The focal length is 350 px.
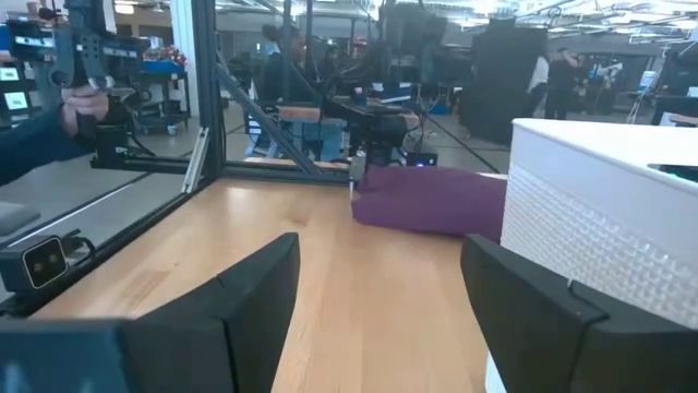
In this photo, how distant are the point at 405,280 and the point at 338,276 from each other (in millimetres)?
81

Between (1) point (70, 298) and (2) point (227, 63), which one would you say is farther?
(2) point (227, 63)

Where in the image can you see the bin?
[611,240]

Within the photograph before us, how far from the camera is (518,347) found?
7.8cm

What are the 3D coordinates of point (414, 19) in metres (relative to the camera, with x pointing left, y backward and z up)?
(-0.115, -0.601, 0.303)

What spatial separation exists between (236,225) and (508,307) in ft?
1.69

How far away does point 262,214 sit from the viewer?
0.60 m

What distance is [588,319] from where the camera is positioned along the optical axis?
6.0 cm

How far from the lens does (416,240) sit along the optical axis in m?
0.53

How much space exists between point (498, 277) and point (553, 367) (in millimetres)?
22

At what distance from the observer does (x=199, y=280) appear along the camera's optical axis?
409 millimetres

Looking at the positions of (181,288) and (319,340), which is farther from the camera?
(181,288)

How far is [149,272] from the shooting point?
41.9cm

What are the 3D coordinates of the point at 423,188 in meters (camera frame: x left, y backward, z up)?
(-0.126, -0.588, 0.014)

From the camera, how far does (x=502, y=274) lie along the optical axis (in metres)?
0.08

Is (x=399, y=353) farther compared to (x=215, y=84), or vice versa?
(x=215, y=84)

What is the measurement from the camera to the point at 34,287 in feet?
1.14

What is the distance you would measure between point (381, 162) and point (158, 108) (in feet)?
12.33
